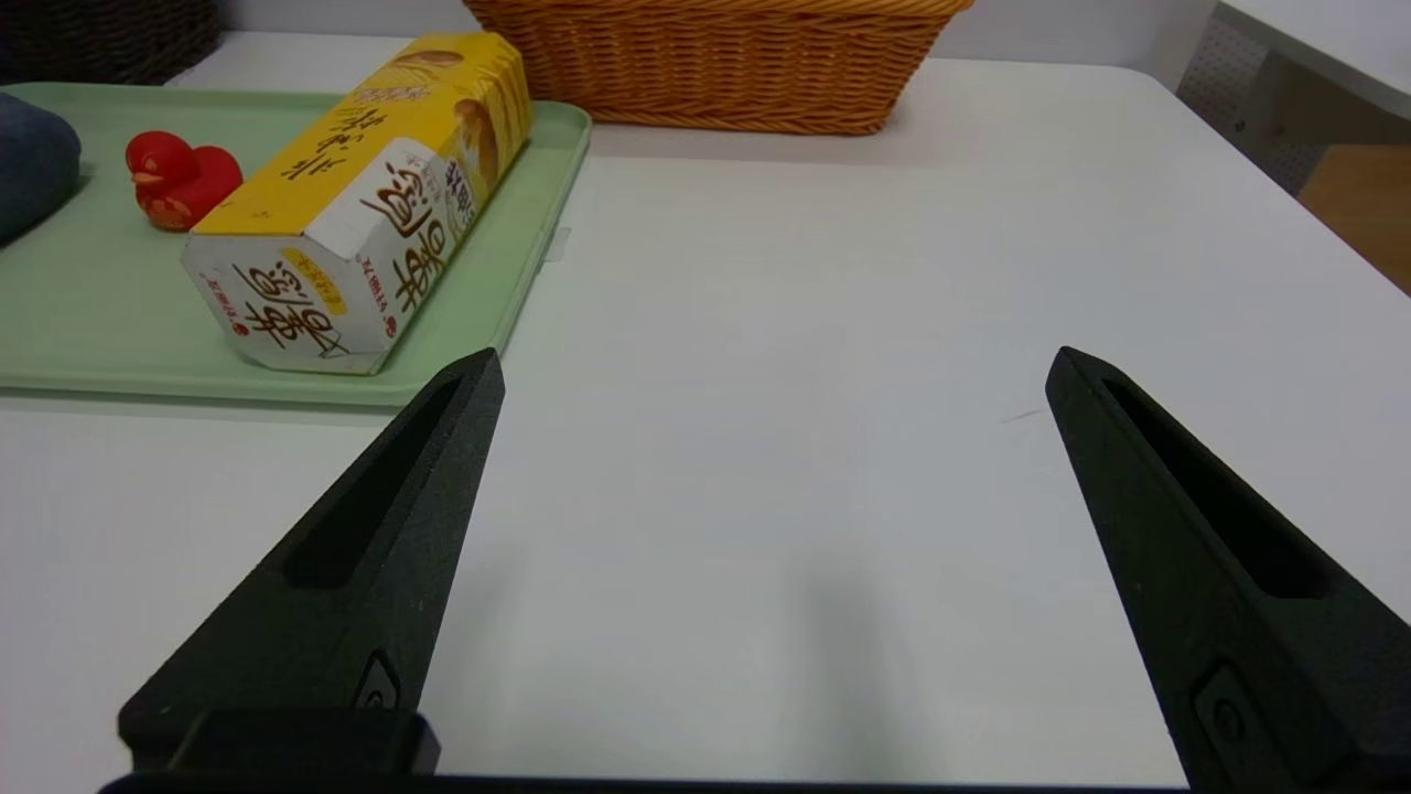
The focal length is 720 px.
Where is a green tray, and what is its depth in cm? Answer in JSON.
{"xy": [110, 329], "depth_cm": 28.8}
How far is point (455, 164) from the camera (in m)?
0.31
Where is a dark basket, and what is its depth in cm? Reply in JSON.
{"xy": [71, 40], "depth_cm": 43.5}
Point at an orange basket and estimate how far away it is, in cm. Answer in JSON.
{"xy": [722, 64], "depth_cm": 40.8}
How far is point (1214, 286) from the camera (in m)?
0.34
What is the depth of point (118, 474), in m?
0.24
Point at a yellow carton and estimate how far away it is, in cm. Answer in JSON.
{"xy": [315, 257], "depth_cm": 23.2}
